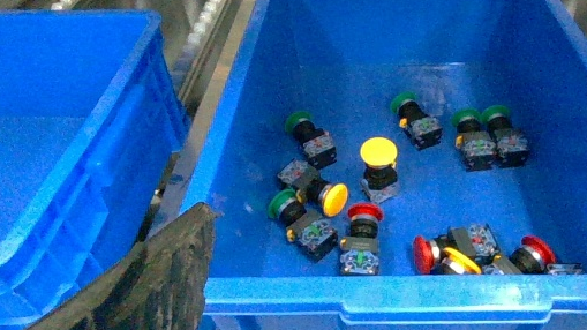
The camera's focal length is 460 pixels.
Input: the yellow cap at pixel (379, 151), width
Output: 4.2 cm.
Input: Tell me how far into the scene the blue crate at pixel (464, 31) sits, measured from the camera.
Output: 73.2 cm.
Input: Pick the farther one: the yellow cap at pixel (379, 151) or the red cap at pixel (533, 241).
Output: The yellow cap.
